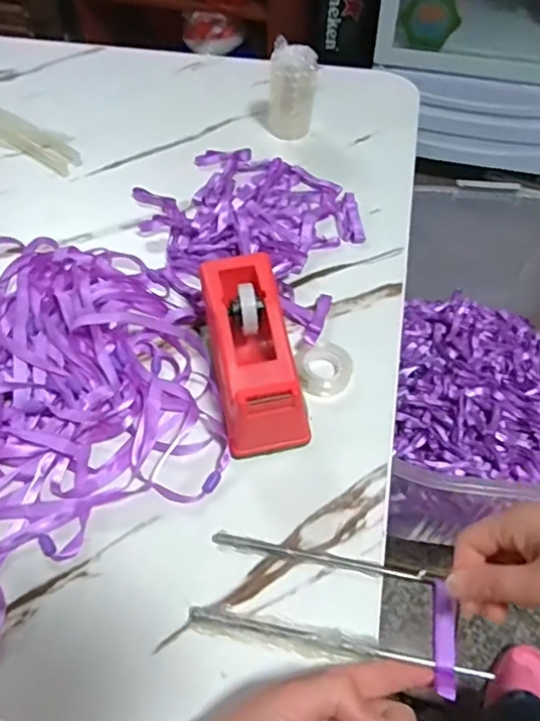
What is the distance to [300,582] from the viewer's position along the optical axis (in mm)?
373

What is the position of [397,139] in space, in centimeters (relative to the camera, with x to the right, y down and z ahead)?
(15.4, -26.5, 67.5)

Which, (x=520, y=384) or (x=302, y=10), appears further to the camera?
(x=302, y=10)

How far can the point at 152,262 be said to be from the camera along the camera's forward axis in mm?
570

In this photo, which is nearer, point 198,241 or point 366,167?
point 198,241

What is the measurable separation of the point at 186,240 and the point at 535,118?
4.603 feet

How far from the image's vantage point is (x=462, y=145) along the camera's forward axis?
165.6 centimetres

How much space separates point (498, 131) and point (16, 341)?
1.575 m

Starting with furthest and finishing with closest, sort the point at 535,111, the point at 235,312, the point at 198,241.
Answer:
the point at 535,111
the point at 198,241
the point at 235,312

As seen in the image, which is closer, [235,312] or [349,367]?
[235,312]

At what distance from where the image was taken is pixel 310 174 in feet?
2.076

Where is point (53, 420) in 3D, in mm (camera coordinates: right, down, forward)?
(-162, 45, 421)

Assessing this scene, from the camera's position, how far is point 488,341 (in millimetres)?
874

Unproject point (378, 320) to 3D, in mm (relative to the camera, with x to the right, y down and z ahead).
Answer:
(98, -36, 509)

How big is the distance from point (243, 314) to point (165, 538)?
168 mm

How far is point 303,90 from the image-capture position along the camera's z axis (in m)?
0.629

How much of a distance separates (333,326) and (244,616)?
0.252 m

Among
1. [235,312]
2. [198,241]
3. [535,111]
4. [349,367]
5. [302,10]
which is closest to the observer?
[235,312]

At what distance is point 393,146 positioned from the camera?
666 mm

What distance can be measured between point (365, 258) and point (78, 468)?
330 mm

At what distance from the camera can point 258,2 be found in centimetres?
151.8

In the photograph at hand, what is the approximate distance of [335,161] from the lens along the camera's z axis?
0.661 m

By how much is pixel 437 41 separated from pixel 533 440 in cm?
121.3
